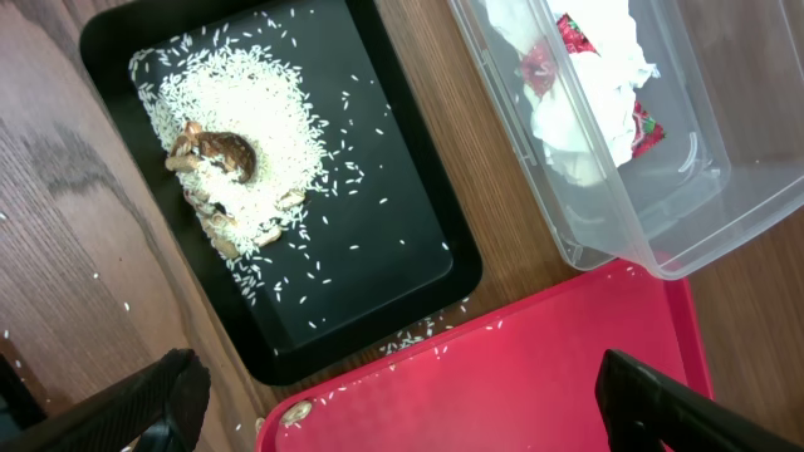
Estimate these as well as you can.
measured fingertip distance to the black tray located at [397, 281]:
0.245 m
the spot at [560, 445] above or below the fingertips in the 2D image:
below
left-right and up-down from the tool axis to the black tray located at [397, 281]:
left by 0.004 m and down by 0.118 m
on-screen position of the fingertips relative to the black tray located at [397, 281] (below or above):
below
